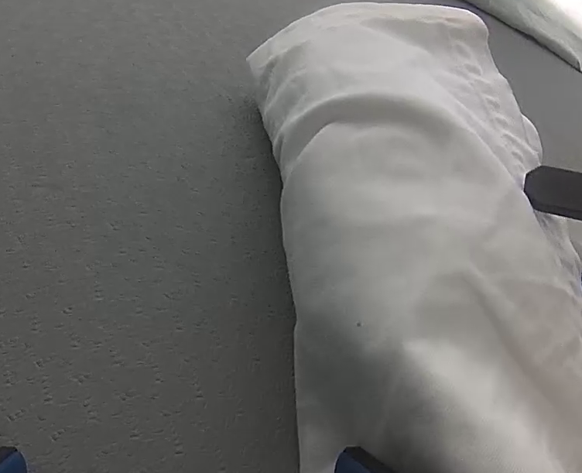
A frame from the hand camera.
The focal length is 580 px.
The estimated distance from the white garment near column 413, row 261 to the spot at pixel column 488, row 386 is 4 centimetres.
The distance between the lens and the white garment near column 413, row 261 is 15 centimetres.
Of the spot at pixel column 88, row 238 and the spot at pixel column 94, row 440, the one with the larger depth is the spot at pixel column 88, row 238.
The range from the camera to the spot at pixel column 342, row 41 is 21 centimetres.
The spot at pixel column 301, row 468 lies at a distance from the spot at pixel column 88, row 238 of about 10 centimetres.
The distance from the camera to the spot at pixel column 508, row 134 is 21 centimetres.
